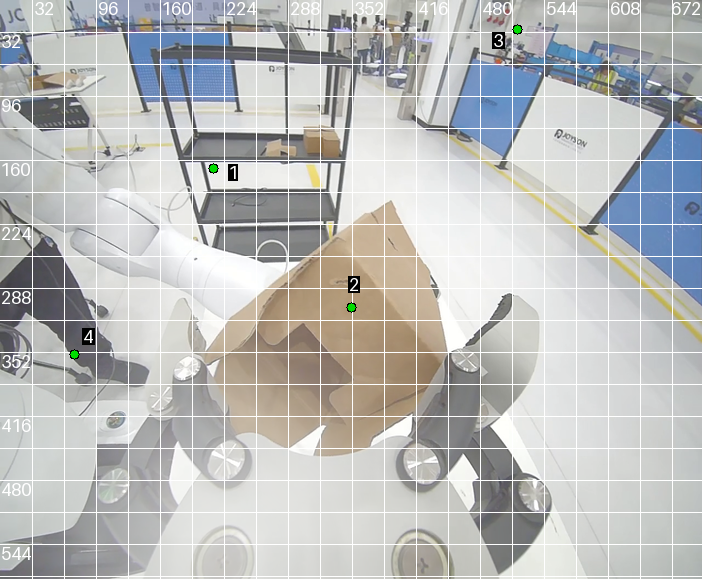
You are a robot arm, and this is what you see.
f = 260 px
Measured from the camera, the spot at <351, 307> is 0.11 m away.
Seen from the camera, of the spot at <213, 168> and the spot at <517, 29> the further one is the spot at <517, 29>.
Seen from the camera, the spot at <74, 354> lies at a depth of 0.87 m.
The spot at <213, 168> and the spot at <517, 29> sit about 4.94 m from each other.
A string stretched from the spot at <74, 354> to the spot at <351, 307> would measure 1.20 m.
